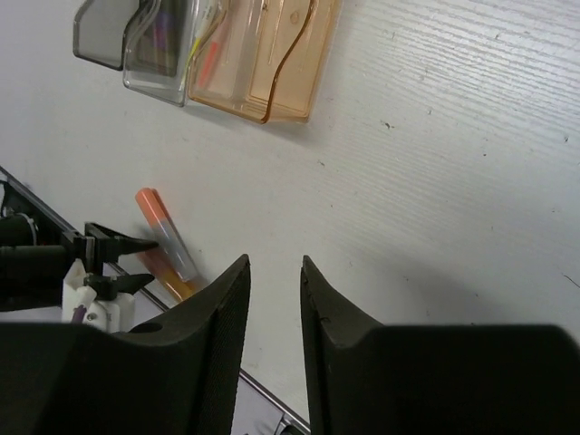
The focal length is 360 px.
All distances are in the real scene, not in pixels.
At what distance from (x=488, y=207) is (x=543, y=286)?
62 mm

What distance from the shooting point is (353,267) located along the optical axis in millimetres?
301

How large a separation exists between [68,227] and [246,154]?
1.218ft

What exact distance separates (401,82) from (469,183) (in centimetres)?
8.7

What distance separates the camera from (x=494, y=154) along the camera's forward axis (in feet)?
0.762

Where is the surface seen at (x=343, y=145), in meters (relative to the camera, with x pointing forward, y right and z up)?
(0.286, 0.042, 0.062)

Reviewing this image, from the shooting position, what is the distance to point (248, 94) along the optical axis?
0.324 m

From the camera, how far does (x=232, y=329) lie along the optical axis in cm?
10.1

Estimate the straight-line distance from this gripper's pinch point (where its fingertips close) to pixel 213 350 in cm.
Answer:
7.4

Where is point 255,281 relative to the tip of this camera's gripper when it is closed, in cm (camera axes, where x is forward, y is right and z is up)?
(21.2, -2.9, -4.3)

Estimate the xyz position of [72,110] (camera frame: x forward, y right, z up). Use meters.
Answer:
(0.478, -0.297, 0.154)

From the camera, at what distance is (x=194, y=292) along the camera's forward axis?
41.2cm

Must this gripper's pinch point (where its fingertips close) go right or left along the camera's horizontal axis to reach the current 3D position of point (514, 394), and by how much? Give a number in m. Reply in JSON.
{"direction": "right", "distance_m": 0.025}

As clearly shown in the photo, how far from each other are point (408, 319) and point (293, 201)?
0.454 ft

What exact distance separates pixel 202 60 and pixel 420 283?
0.287 meters

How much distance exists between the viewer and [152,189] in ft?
1.373

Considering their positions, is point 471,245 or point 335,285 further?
point 335,285

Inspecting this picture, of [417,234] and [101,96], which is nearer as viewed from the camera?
[417,234]

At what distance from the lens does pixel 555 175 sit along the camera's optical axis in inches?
8.54

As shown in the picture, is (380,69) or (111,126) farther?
(111,126)

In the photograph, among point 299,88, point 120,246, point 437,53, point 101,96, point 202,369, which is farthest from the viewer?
point 101,96

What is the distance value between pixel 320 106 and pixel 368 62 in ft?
0.163

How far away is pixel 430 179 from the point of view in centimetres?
25.6

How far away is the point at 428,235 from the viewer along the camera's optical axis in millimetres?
264

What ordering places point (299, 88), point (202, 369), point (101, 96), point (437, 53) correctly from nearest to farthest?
point (202, 369)
point (437, 53)
point (299, 88)
point (101, 96)

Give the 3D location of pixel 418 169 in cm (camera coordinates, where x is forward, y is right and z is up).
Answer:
(25.9, 9.4, 3.9)

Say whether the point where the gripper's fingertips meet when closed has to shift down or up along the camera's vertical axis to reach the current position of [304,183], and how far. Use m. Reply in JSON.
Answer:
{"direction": "up", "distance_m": 0.051}
